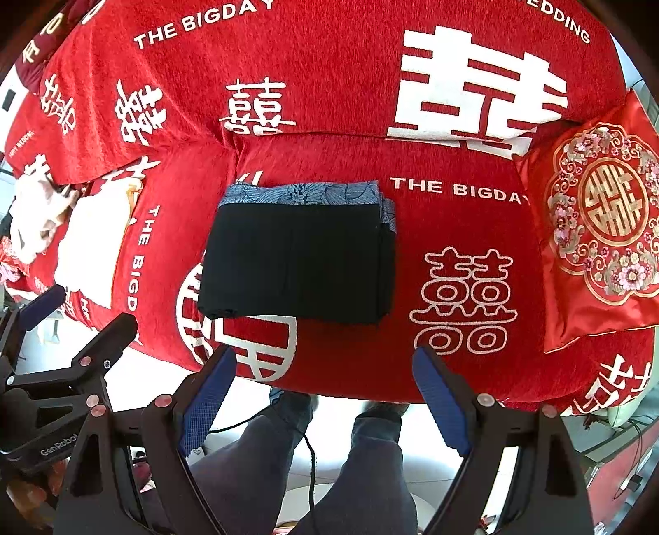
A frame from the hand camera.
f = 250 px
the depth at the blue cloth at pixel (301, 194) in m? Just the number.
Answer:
0.354
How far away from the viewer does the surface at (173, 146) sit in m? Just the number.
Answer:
0.516
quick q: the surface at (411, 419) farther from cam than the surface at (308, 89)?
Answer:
yes
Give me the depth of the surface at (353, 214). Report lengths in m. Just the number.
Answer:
0.328
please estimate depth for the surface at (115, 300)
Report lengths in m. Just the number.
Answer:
0.449
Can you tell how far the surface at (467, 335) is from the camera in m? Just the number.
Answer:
0.342
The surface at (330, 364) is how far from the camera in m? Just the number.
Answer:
0.378
